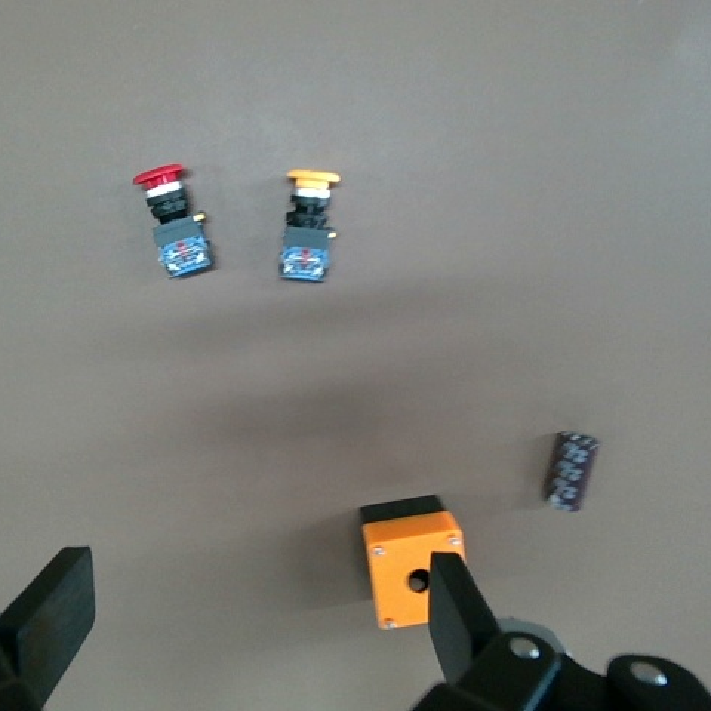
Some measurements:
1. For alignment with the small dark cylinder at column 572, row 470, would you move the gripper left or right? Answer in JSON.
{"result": "right"}
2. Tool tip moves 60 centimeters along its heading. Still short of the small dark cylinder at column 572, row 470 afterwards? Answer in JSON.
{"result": false}
